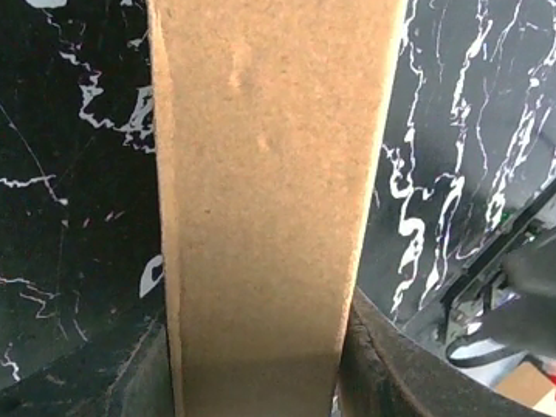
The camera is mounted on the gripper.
Query: Let me know the depth of pixel (22, 237).
Result: ~16.5 cm
Query: What's the distance from my viewpoint to pixel (123, 374)?
Result: ~8.6 cm
Query: depth from camera for pixel (242, 151)
Result: ~8.7 cm
Query: Work out how far pixel (157, 327) is from the camera's viewpoint.
Result: ~10.8 cm
Query: How far is pixel (22, 237) away from pixel (3, 256)?
Result: ~0.7 cm
Query: I'd like the distance from the camera to pixel (271, 120).
Result: ~8.4 cm
